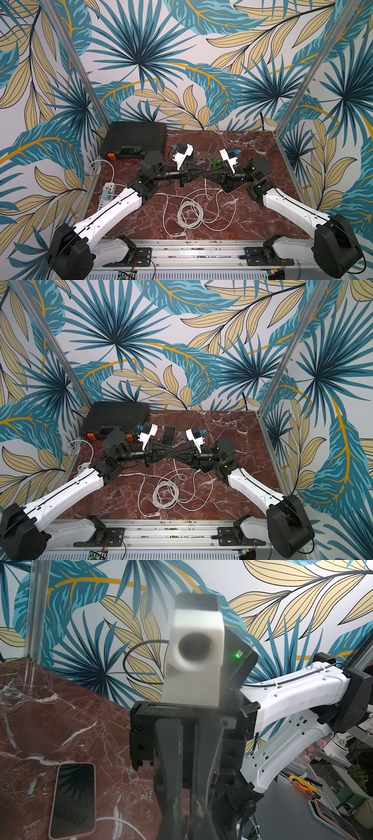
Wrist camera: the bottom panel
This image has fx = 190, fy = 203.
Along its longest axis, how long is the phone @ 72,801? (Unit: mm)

145 millimeters

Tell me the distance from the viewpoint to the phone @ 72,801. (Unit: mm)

380 millimeters

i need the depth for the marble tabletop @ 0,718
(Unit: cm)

45.5 centimeters

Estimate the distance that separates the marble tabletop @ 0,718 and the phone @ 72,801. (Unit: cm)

27.0 centimeters

